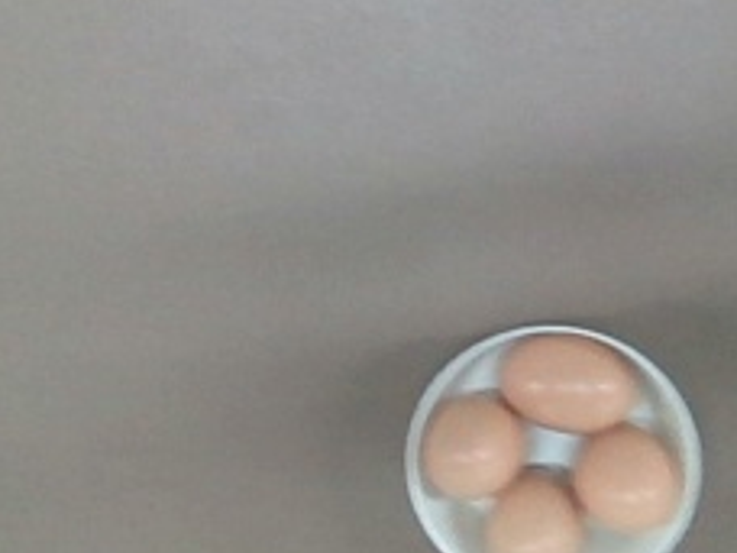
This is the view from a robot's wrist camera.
Q: Compared with 100 mm, is the rounded brown egg at (625, 477) wider? Yes or no?
A: No
Q: Should the rounded brown egg at (625, 477) be slid right or left to be centred horizontally, assuming the camera doesn't move?
A: Left
